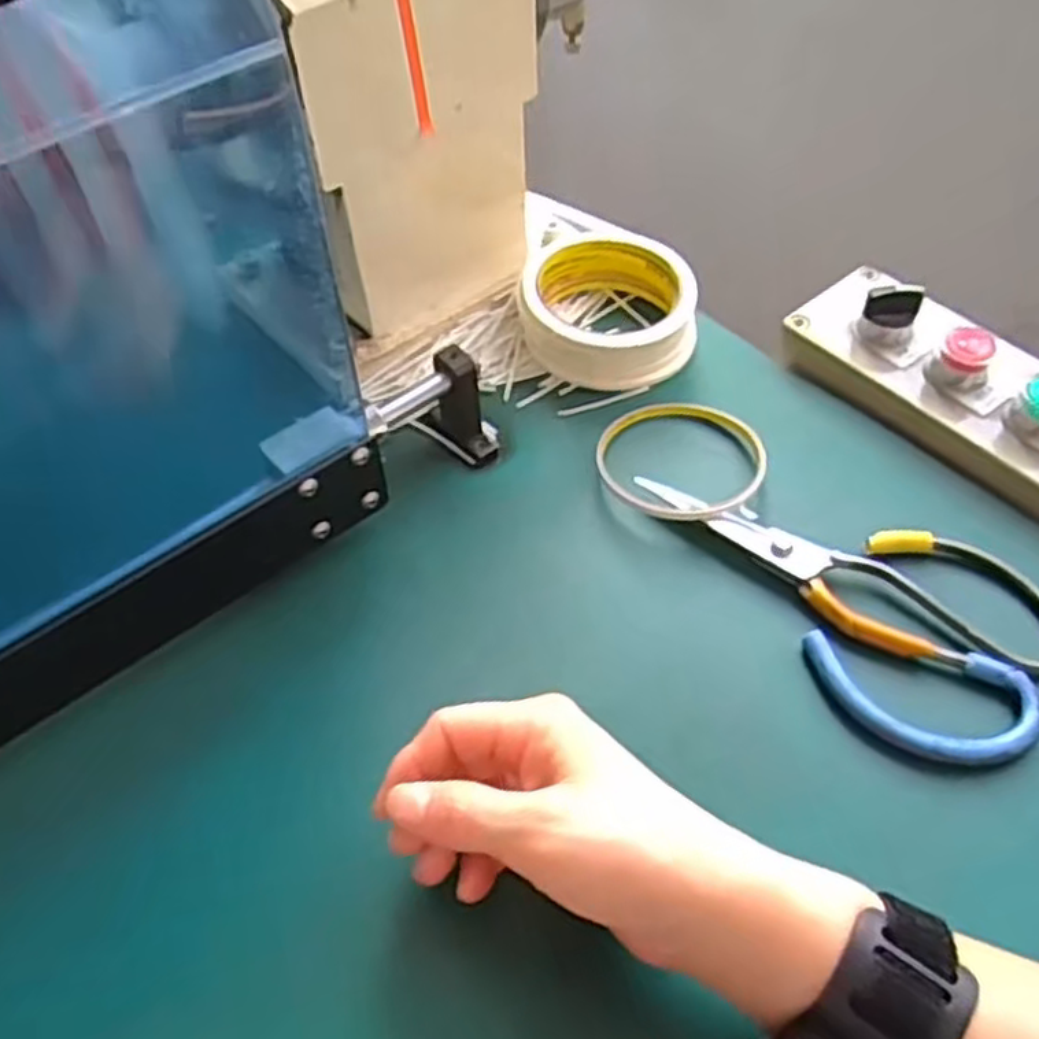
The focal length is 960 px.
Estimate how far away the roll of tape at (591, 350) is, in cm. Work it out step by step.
Opposite edges: (518, 312), (696, 312)
True size ~ 9.7 cm
Size in the image = 696 - 518 = 178 px
Depth = focal length * true size / size in the image = 960 * 9.7 / 178 = 52.3 cm
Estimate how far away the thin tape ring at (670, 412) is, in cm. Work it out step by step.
Opposite edges: (595, 462), (767, 462)
True size ~ 8.4 cm
Size in the image = 767 - 595 = 172 px
Depth = focal length * true size / size in the image = 960 * 8.4 / 172 = 46.9 cm
